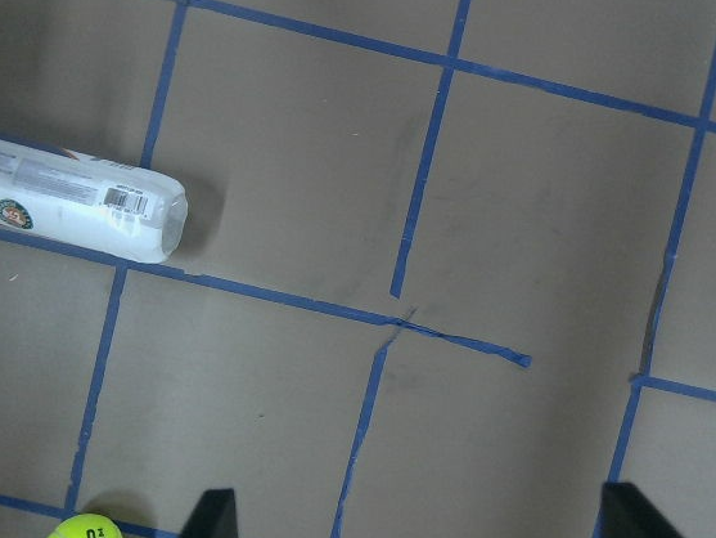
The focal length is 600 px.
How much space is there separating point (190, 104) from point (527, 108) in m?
0.30

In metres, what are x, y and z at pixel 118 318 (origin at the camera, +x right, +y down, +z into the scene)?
(-0.215, 0.045, 0.540)

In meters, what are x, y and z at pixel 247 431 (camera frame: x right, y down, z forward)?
(-0.101, 0.148, 0.542)

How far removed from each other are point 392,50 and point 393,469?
0.38 metres

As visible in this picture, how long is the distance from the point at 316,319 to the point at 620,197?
296 mm

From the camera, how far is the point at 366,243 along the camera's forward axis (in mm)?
538

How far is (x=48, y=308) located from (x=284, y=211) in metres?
0.23

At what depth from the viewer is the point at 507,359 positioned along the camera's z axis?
54.1 centimetres

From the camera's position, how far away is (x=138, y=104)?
0.54 m

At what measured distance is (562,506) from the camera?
0.54 meters

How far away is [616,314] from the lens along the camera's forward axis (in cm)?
54.0

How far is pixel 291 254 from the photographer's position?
21.19 inches

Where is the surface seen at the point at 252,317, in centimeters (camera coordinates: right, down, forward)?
(-9.5, 4.4, 54.0)

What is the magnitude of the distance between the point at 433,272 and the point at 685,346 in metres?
0.24

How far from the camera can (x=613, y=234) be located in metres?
0.54

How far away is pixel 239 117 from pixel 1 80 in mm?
211

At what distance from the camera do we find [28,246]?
538 mm

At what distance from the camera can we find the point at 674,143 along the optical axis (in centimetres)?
53.6
